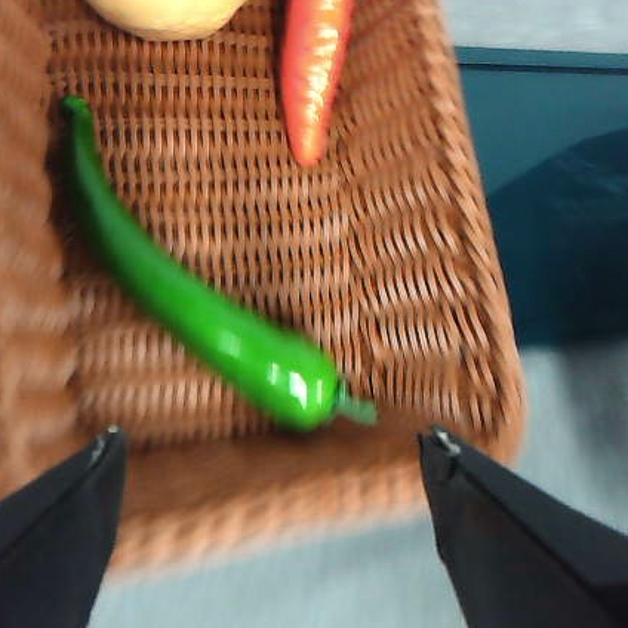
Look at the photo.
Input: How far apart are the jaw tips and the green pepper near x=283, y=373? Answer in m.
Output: 0.120
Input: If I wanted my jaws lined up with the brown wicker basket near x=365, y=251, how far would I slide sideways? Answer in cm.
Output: right: 4.1
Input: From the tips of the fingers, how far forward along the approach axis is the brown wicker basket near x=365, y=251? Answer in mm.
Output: 184
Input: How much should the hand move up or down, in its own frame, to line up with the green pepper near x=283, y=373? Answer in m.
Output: down: 0.038
